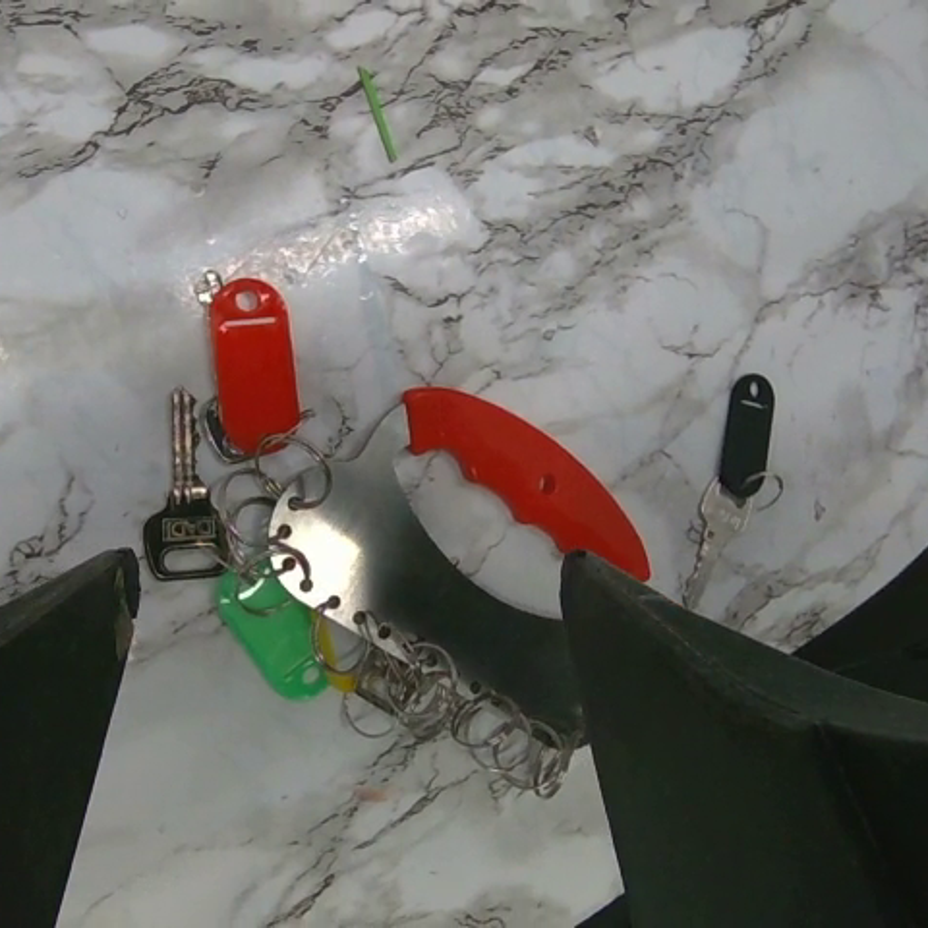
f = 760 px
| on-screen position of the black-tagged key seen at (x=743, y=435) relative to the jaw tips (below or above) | above |
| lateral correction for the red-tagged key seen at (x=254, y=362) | left |
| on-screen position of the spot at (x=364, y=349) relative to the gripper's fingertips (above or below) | above |
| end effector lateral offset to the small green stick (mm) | right 6 |
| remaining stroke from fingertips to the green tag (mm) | 24 |
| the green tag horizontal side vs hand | left |
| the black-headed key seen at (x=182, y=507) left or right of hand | left |
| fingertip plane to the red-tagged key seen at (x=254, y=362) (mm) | 78 |
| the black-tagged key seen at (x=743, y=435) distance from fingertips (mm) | 208 |
